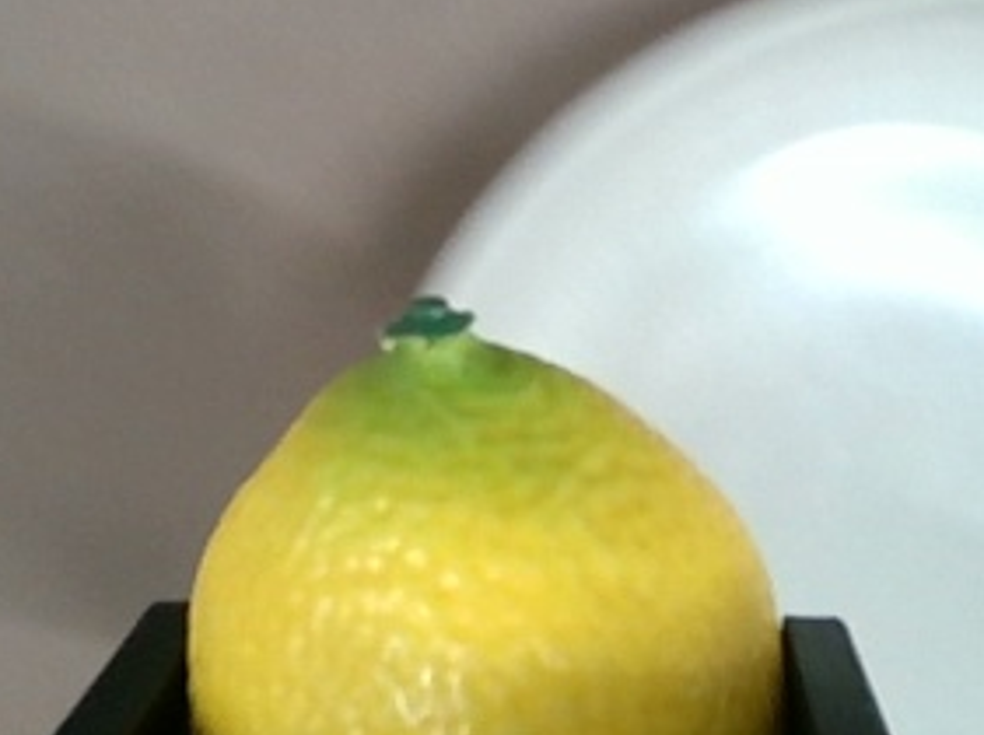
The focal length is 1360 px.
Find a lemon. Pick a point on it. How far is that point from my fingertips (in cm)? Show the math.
Where the fingertips would meet: at (496, 710), depth ≈ 16.4 cm
Lemon: at (488, 635), depth ≈ 11.6 cm
Ahead = object depth - fingertip depth = 11.6 - 16.4 = -4.8 cm
Right of the fingertips ≈ 0.2 cm
Down from the fingertips ≈ -2.5 cm
Total distance = sqrt(ahead^2 + right^2 + down^2) = sqrt((-4.8)^2 + 0.2^2 + (-2.5)^2) = 5.4 cm
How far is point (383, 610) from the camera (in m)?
0.12
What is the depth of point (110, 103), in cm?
20.0
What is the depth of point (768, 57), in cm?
21.1
